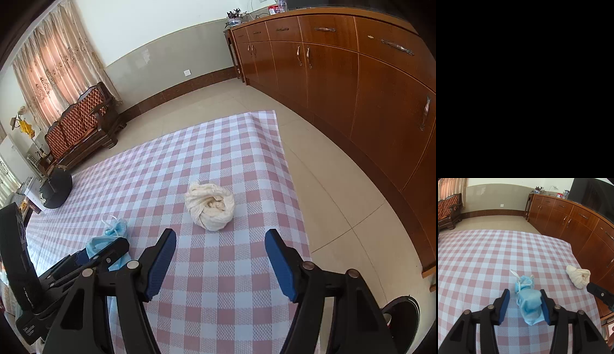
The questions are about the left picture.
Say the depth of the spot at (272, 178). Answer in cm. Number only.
18.6
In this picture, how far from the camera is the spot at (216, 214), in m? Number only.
0.147
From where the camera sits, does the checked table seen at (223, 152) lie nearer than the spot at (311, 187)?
yes
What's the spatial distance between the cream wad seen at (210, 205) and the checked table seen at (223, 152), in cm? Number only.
10.9
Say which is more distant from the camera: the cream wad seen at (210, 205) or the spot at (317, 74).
spot at (317, 74)
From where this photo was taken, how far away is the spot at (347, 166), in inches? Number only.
26.1
